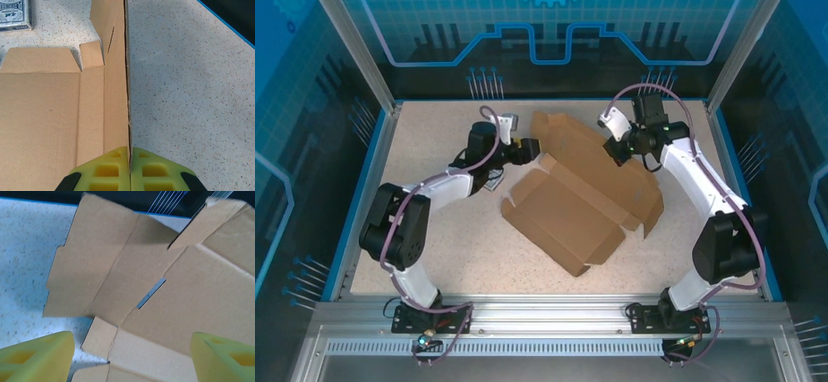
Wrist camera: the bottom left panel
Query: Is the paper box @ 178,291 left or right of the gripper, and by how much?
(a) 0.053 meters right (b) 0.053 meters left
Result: a
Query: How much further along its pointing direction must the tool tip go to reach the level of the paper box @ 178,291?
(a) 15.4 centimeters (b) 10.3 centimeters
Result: b
